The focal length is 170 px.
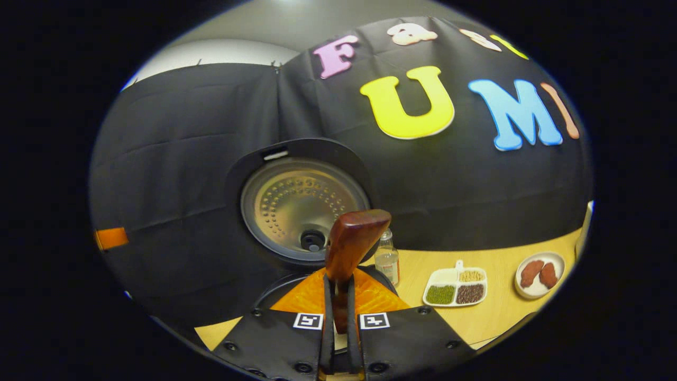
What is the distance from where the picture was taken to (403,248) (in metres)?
0.642

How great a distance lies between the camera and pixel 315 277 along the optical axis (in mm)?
113

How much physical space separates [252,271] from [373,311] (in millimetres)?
926

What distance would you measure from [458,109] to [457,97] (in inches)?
2.49

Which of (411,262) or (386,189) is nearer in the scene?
(411,262)

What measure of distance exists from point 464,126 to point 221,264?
124.4 cm

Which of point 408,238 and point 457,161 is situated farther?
point 408,238

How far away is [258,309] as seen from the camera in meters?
0.061

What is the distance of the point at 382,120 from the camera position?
56.5 cm

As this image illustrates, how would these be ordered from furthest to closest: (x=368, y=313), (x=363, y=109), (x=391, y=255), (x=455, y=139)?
(x=363, y=109) → (x=455, y=139) → (x=391, y=255) → (x=368, y=313)

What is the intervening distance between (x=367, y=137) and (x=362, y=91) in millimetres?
226

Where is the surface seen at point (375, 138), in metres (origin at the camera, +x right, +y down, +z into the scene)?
(0.133, -0.238, 0.601)

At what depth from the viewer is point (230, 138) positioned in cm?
73.1

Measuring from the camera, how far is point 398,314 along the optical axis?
0.061 metres

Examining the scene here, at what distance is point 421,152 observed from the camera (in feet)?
1.756

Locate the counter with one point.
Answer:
(508, 312)

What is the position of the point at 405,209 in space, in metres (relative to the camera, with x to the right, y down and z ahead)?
(0.250, 0.065, 0.608)

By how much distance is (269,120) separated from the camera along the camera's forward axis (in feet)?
2.595
